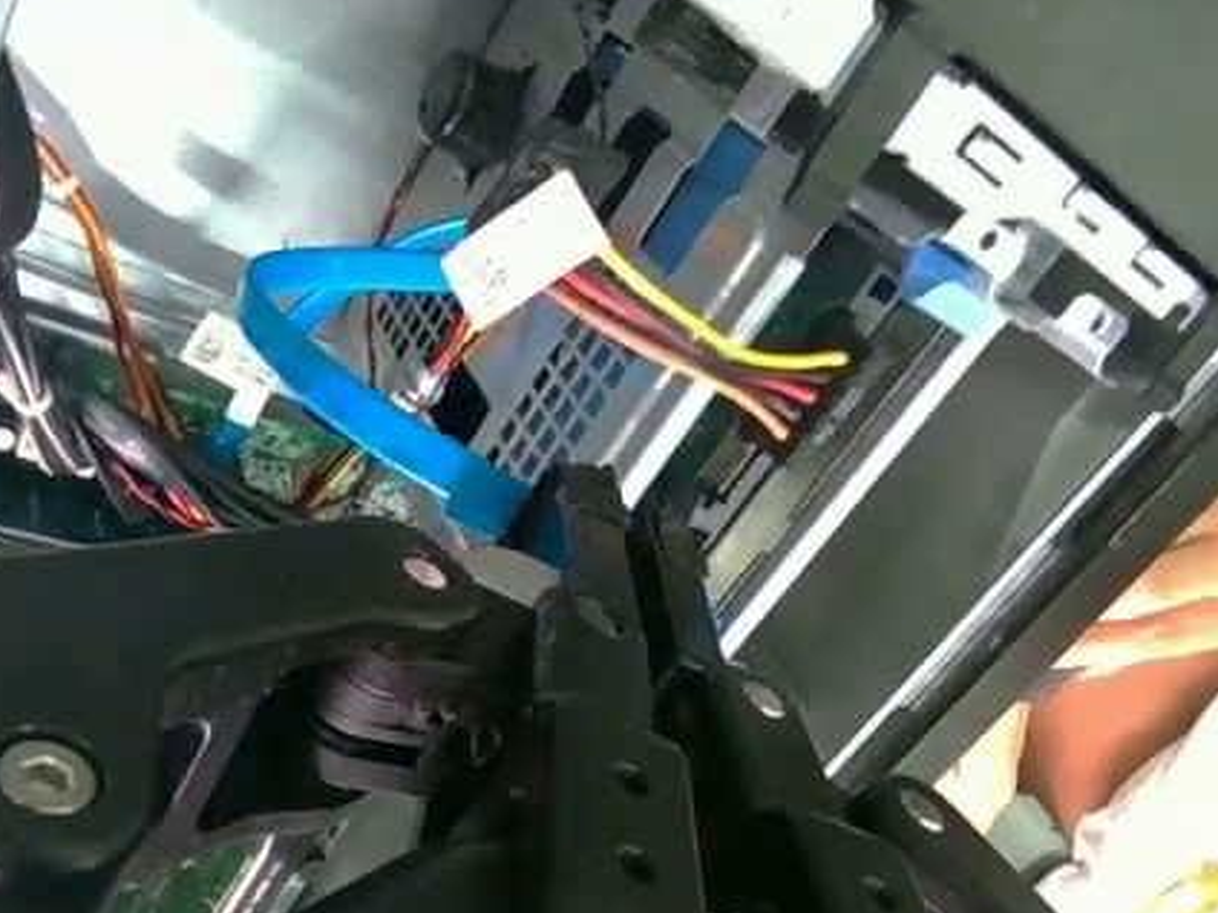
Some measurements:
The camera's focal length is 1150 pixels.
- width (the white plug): 13 millimeters
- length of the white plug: 24 millimeters
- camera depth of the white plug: 172 millimeters
